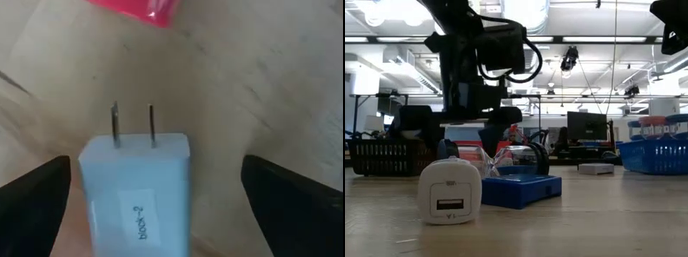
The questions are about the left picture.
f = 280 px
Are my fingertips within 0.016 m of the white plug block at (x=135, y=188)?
Nope

